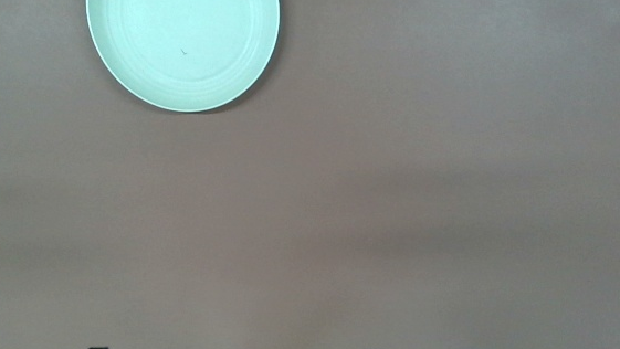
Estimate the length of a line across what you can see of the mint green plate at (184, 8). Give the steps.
Physical size ≈ 22.4 cm
Edges: (88, 24), (277, 24)
Apparent size = 277 - 88 = 189 px
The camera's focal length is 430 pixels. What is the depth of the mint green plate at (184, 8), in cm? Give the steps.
Distance from the camera = focal length · physical size / apparent size = 430 · 22.4 / 189 = 51.0 cm
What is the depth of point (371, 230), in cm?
61.6
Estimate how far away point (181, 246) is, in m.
0.619
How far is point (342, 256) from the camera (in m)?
0.629
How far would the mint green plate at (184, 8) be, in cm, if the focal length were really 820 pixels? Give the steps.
Distance from the camera = focal length · physical size / apparent size = 820 · 22.4 / 189 = 97.2 cm
